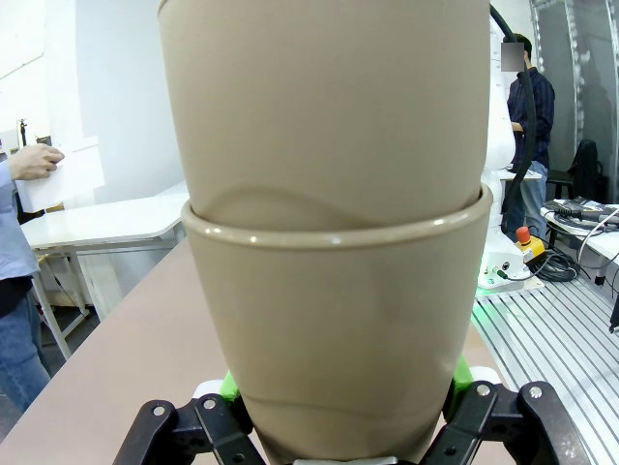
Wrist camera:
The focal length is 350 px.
Prompt: The spot at (x=555, y=192) is how far from the camera in metres? Answer in JSON.
Response: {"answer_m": 2.30}

Prompt: Tell me how far into the scene the spot at (x=62, y=309) sits, measured from the camera. [metres] Answer in JSON.
Response: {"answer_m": 2.47}

Prompt: How far is the spot at (x=62, y=309) located from the spot at (x=577, y=424) in metres? Answer in JSON.
Response: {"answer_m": 3.33}

Prompt: Estimate the distance between the camera and the spot at (x=306, y=223). [metres] Answer in JSON.
Response: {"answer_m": 0.06}

Prompt: Going by depth from the camera, is the spot at (x=179, y=198) the nearer one relative to the spot at (x=148, y=184)? Answer in JSON.
Response: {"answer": true}

Prompt: is the camera less than 2.4 m away from the spot at (x=130, y=212)
Answer in JSON.
Response: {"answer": true}

Prompt: How far away does the spot at (x=577, y=424) sit from the point where this was shot in metres? Answer in JSON.
Response: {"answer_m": 0.36}

Prompt: What's the 3D distance the spot at (x=306, y=223) to the spot at (x=148, y=184) in metres? Answer in JSON.
Response: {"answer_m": 2.62}

